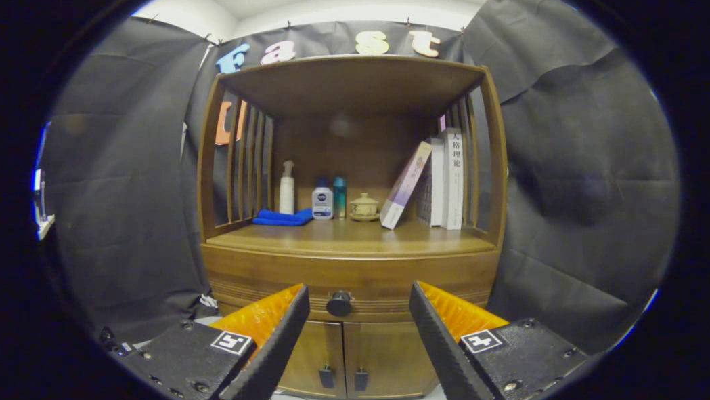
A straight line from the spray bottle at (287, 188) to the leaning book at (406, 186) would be 35 centimeters long.
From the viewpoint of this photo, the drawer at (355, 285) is 32 centimeters away.
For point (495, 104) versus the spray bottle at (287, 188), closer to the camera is point (495, 104).
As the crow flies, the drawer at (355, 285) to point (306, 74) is 46 centimeters.
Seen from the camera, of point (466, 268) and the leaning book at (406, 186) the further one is the leaning book at (406, 186).
